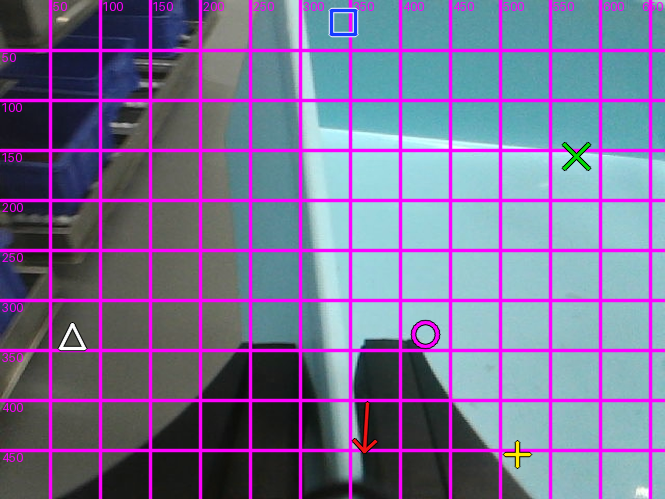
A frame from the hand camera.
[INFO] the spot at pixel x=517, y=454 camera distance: 0.21 meters
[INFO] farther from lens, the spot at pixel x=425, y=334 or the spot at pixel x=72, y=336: the spot at pixel x=72, y=336
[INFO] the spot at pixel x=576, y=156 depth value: 0.29 meters
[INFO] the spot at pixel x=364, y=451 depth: 0.08 meters
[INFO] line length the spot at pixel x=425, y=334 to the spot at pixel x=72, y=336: 1.02 meters
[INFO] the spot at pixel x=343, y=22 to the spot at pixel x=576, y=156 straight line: 0.16 meters
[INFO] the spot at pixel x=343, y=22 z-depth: 0.21 meters
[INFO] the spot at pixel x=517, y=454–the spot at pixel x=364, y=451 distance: 0.15 meters
